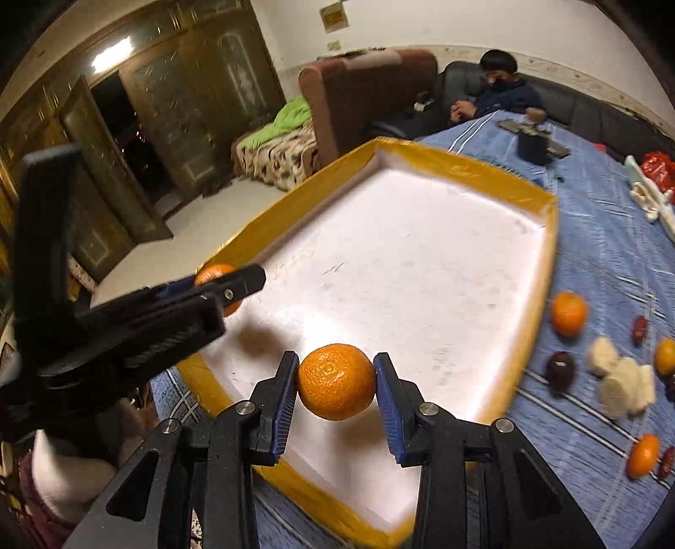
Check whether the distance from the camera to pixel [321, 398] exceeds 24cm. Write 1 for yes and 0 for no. 0
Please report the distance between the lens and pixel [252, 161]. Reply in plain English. 196.2cm from the camera.
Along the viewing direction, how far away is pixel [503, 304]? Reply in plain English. 16.8cm from the camera.
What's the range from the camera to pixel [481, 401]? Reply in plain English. That's 13.3cm.
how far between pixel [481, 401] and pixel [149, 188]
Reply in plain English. Roughly 361.4cm.
